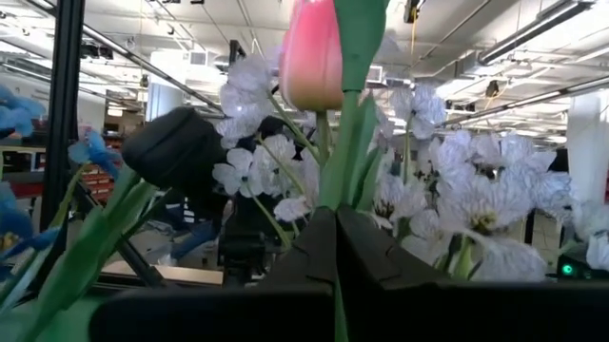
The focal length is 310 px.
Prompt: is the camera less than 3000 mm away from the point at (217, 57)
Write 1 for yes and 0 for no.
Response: 0

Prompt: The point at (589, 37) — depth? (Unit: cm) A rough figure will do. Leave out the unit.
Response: 330

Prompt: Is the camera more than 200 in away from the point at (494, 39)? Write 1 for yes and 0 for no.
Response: 0

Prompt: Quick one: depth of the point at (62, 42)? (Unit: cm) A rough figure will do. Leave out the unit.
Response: 59

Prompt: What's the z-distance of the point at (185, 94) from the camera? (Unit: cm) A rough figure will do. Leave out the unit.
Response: 497

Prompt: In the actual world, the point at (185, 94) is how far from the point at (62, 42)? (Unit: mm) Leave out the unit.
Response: 4718

